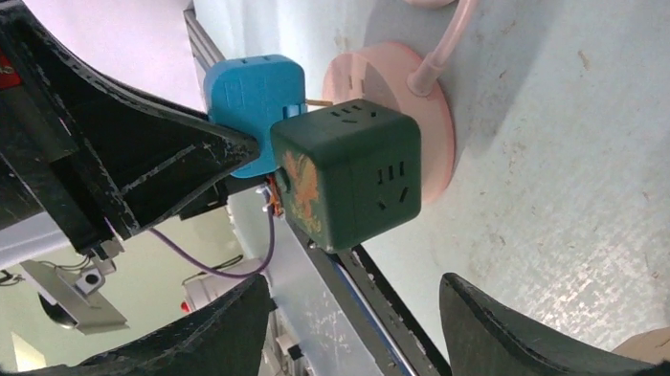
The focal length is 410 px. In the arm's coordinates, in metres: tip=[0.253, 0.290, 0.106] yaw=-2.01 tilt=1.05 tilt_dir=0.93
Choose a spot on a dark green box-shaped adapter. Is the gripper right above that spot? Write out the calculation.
Dark green box-shaped adapter: at (346, 147)
Where the gripper would land: (542, 195)
Gap right in the picture ≈ -0.049 m
Gap up in the picture ≈ 0.022 m
Picture right, in the arm's axes = (cos(yaw), sin(yaw)) = (cos(-2.01), sin(-2.01)) = (-0.425, -0.905)
Picture up, in the arm's axes = (-sin(yaw), cos(yaw)) = (0.905, -0.425)
Move = gap right · picture right + gap up · picture up = -0.049 · (-0.425, -0.905) + 0.022 · (0.905, -0.425) = (0.041, 0.035) m
New position = tip + move = (0.253, 0.290) + (0.041, 0.035) = (0.294, 0.325) m
Length of the move = √(0.041² + 0.035²) = 0.054 m
Lined up (within 0.02 m)? 0.054 ≥ 0.02, so no
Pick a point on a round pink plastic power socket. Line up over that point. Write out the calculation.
Round pink plastic power socket: at (367, 74)
Where the gripper would land: (542, 195)
Gap right in the picture ≈ -0.099 m
Gap up in the picture ≈ 0.031 m
Picture right, in the arm's axes = (cos(yaw), sin(yaw)) = (cos(-2.01), sin(-2.01)) = (-0.425, -0.905)
Picture up, in the arm's axes = (-sin(yaw), cos(yaw)) = (0.905, -0.425)
Move = gap right · picture right + gap up · picture up = -0.099 · (-0.425, -0.905) + 0.031 · (0.905, -0.425) = (0.070, 0.076) m
New position = tip + move = (0.253, 0.290) + (0.070, 0.076) = (0.323, 0.366) m
Length of the move = √(0.070² + 0.076²) = 0.103 m
Lined up before moving (within 0.02 m)? 0.103 ≥ 0.02, so no
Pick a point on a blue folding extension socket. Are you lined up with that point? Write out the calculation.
Blue folding extension socket: at (254, 85)
Where the gripper would land: (542, 195)
Gap right in the picture ≈ -0.126 m
Gap up in the picture ≈ 0.027 m
Picture right, in the arm's axes = (cos(yaw), sin(yaw)) = (cos(-2.01), sin(-2.01)) = (-0.425, -0.905)
Picture up, in the arm's axes = (-sin(yaw), cos(yaw)) = (0.905, -0.425)
Move = gap right · picture right + gap up · picture up = -0.126 · (-0.425, -0.905) + 0.027 · (0.905, -0.425) = (0.078, 0.103) m
New position = tip + move = (0.253, 0.290) + (0.078, 0.103) = (0.331, 0.393) m
Length of the move = √(0.078² + 0.103²) = 0.129 m
Lined up (within 0.02 m)? 0.129 ≥ 0.02, so no
